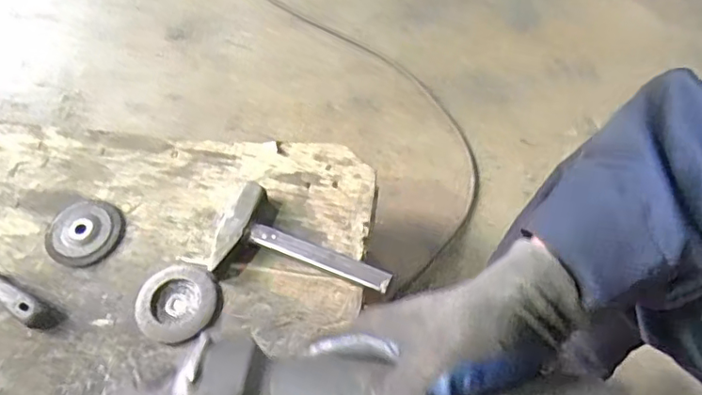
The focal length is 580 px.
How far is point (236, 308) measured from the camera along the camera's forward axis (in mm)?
708

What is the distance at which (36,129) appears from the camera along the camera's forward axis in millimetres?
888

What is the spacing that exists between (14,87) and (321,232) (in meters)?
0.823

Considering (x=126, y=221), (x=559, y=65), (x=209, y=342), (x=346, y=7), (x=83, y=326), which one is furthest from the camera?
(x=346, y=7)

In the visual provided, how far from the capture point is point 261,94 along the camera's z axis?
44.02 inches

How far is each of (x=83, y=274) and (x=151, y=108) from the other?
1.520ft

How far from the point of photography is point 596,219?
32.5 cm

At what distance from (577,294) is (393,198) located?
0.654 meters

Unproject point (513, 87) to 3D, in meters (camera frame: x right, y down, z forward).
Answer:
(0.310, -0.209, 1.109)

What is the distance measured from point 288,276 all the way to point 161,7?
2.832ft

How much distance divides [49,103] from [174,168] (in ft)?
1.605

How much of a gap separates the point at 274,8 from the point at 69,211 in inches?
28.02

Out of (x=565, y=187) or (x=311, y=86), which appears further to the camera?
(x=311, y=86)

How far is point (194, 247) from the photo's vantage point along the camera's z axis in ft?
2.502

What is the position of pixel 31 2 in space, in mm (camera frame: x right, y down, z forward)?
(-751, -459, 1368)

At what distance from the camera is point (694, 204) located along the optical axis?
316 millimetres

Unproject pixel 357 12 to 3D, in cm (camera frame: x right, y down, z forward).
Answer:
(1.3, -40.3, 126.7)

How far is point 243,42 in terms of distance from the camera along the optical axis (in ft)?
3.994

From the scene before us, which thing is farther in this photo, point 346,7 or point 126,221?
point 346,7

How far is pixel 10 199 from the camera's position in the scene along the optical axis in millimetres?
820

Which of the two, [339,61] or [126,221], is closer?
[126,221]

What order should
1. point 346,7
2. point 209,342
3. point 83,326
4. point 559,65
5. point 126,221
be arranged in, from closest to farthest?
point 209,342 → point 83,326 → point 126,221 → point 559,65 → point 346,7

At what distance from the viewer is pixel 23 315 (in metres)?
0.695
